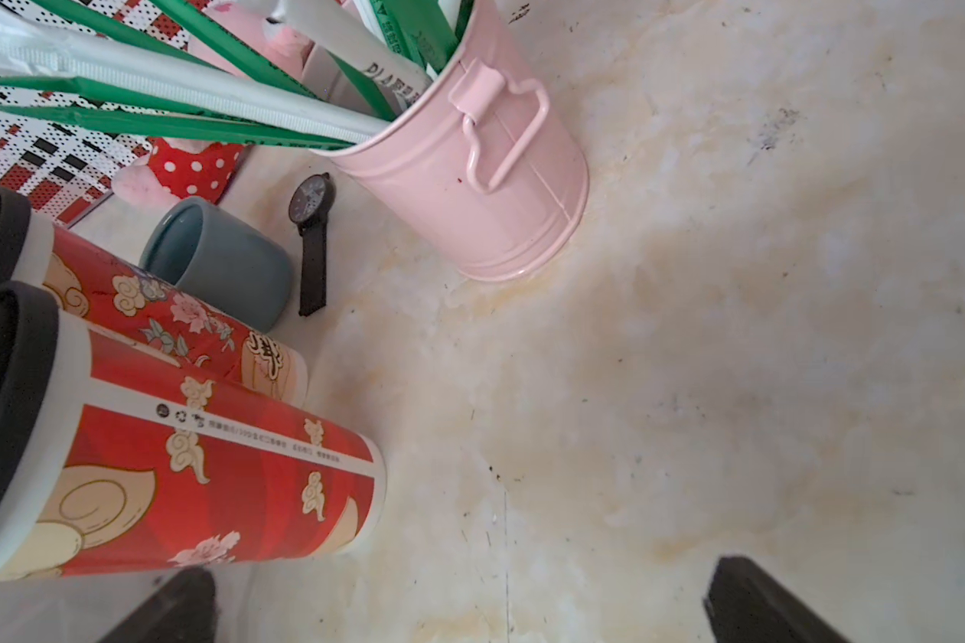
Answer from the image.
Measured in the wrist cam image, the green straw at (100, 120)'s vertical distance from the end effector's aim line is 68 mm up.
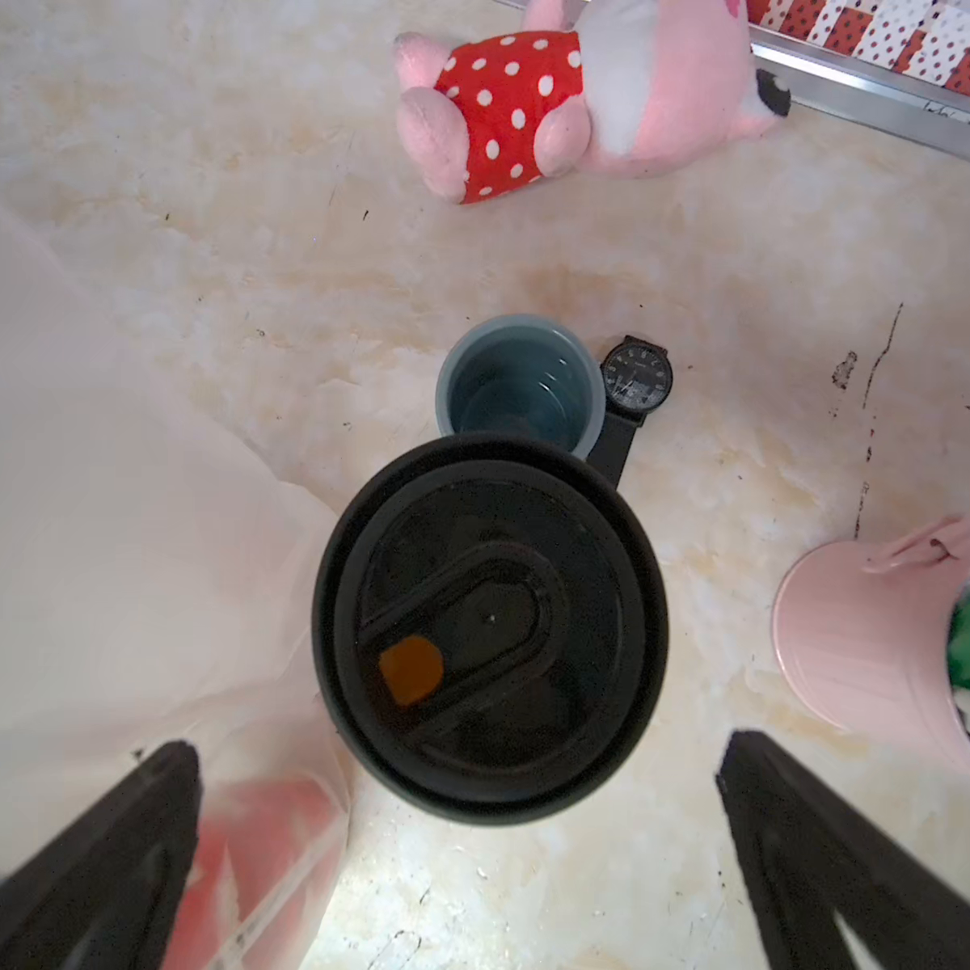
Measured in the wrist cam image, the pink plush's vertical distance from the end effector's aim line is 125 mm up.
